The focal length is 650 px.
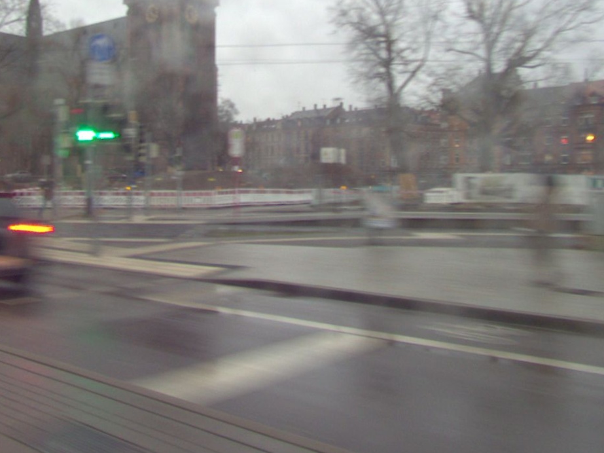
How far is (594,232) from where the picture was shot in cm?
2344

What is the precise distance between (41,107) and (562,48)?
3724 centimetres

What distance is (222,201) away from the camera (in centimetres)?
3878

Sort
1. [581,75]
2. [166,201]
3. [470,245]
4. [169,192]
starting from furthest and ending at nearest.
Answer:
[581,75]
[169,192]
[166,201]
[470,245]

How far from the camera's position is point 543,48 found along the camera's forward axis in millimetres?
50451

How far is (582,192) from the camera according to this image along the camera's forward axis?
3642cm

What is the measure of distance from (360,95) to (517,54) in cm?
1142

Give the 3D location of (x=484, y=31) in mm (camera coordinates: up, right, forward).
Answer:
(14644, 13834, 51520)

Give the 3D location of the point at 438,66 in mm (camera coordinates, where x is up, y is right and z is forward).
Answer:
(12082, 10400, 51676)

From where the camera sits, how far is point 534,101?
5617 centimetres

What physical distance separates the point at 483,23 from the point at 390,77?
763 cm

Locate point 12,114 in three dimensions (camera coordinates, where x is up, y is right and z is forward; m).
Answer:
(8.65, -23.30, 49.55)

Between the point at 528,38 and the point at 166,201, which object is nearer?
the point at 166,201

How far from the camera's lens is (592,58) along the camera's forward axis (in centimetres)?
5206

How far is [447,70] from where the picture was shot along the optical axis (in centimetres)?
5201

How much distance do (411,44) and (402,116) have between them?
210 inches

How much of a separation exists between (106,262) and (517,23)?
44815 millimetres

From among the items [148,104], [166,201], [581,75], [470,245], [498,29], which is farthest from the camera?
[148,104]

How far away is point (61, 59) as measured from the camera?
48924mm

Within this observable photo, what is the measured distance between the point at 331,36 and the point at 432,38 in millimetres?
8513

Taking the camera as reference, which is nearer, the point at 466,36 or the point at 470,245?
the point at 470,245

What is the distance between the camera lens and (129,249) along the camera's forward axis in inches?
588

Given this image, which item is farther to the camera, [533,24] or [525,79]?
[525,79]
